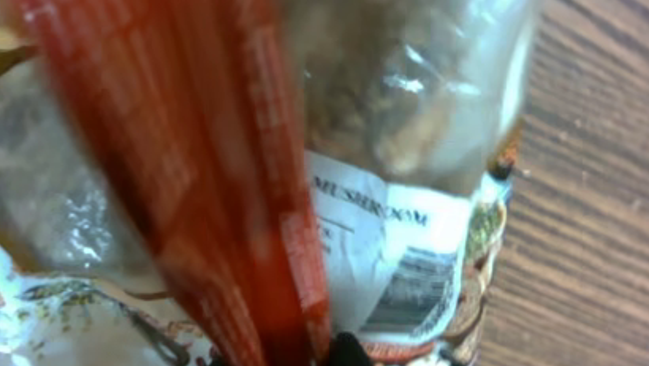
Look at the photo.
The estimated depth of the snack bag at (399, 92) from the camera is 0.076 meters.
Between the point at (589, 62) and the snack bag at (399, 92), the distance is 0.060 meters.
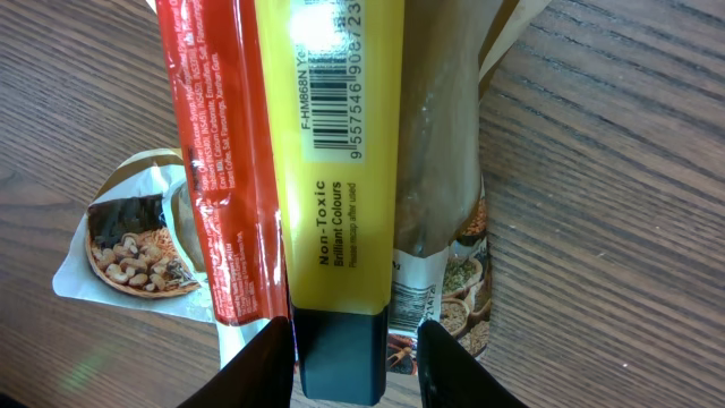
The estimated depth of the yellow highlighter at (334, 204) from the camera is 0.074 meters.
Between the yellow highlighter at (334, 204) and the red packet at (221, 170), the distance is 0.029 meters.
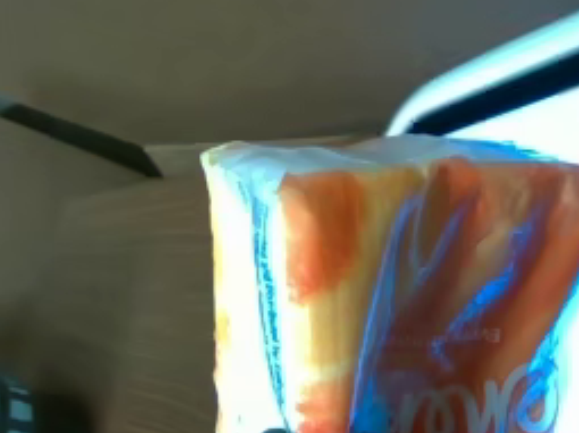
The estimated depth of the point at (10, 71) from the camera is 0.572 meters.
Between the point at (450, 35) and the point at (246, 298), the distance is 0.170 meters.
